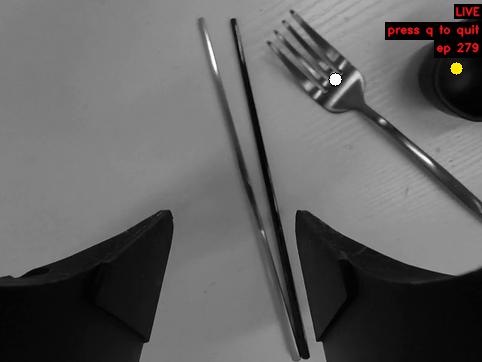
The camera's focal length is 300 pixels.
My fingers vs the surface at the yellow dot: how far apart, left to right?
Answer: Right 11.0 cm
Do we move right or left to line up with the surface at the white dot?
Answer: Right
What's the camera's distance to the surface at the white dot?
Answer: About 16.1 cm
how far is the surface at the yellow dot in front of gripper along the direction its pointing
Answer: About 5.2 cm
